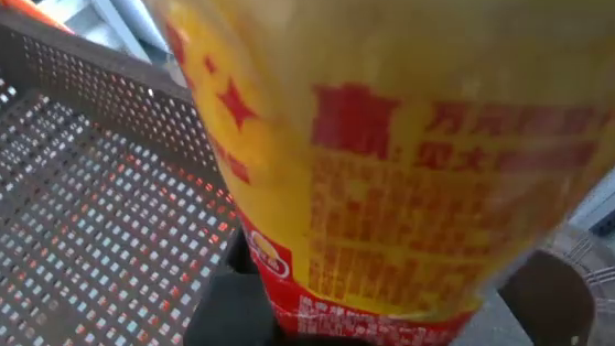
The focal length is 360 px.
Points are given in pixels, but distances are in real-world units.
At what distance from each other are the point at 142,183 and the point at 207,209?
0.067 m

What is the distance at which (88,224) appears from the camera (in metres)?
0.296

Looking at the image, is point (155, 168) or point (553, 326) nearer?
point (553, 326)

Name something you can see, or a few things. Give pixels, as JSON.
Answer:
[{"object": "chip can", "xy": [396, 149]}]

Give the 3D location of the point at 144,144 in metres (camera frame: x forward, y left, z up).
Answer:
(0.323, 0.144, 0.025)

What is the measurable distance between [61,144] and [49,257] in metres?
0.114

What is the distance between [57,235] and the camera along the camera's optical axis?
0.295 m

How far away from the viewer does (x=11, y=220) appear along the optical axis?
308 mm

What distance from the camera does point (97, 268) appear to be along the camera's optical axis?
0.274 meters

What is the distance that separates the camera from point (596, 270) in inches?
6.07

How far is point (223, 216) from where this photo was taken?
28.2cm

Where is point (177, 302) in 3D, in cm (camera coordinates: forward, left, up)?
(25.1, 9.1, -9.1)

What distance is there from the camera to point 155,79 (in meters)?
0.268

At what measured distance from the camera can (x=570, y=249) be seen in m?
0.159

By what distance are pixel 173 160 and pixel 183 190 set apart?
30 mm

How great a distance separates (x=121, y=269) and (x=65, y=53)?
0.601ft

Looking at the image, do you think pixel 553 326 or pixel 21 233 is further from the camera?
pixel 21 233

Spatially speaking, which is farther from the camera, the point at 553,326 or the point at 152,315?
the point at 152,315
